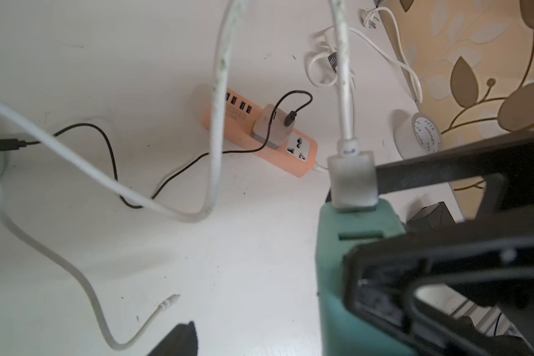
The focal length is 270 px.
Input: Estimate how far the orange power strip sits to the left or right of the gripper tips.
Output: Best guess: 0.7 centimetres left.
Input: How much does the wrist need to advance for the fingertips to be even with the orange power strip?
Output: Roughly 28.7 centimetres.
